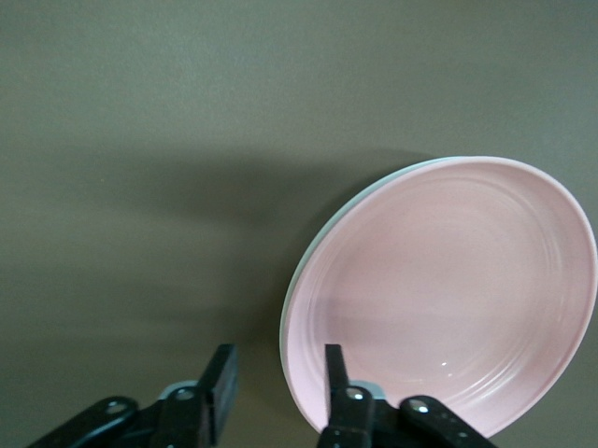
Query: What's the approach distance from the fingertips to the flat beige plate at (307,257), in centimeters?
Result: 3.7 centimeters.
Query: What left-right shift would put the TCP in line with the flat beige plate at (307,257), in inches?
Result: Right by 0.5 inches.
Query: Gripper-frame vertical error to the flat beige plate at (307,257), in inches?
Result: Up by 1.7 inches.
